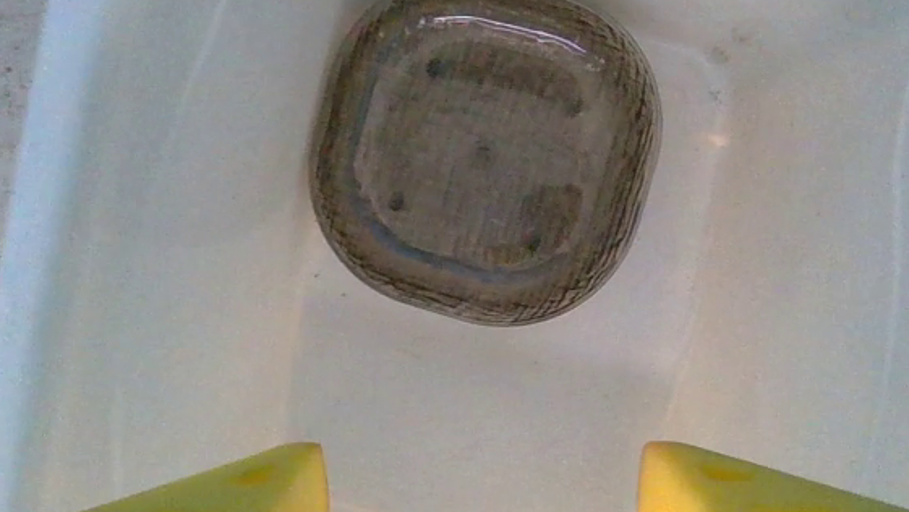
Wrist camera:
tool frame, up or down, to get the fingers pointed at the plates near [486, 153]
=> down
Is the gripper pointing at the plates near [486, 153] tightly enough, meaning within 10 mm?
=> no
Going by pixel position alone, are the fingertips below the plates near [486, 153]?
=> yes
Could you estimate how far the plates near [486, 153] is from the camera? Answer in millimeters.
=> 295 mm
